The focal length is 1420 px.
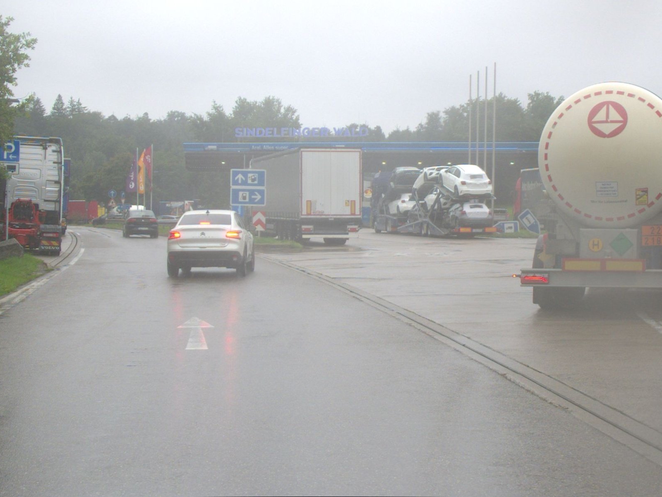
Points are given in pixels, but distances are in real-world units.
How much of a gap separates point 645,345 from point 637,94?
16.4 feet

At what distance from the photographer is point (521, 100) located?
788 inches

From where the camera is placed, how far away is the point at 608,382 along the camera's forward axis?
12623mm

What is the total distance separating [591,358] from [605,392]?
2.49 m

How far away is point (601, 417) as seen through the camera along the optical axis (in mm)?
10535

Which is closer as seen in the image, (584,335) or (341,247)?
(584,335)

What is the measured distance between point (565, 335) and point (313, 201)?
1574 inches

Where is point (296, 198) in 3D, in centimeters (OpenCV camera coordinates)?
(-137, -199, 5725)

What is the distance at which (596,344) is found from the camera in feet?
52.7

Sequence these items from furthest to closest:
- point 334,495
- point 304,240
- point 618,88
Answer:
point 304,240
point 618,88
point 334,495

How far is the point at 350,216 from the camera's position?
57419mm

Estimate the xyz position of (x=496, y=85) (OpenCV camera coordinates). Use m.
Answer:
(2.34, -2.30, 20.10)

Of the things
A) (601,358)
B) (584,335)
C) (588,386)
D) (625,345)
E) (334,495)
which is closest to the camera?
(334,495)

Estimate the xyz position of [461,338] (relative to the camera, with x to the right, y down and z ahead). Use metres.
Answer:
(1.54, 1.05, 16.71)

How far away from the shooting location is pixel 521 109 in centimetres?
2003

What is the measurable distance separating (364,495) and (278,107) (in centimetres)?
5258

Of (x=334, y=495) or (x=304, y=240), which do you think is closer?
(x=334, y=495)

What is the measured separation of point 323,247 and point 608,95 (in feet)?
124

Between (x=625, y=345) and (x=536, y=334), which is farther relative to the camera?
(x=536, y=334)

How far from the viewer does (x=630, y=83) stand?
1973 centimetres

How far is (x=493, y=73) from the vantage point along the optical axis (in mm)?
20012

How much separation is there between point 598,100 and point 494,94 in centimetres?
143

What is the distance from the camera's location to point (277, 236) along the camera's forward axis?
5639 cm
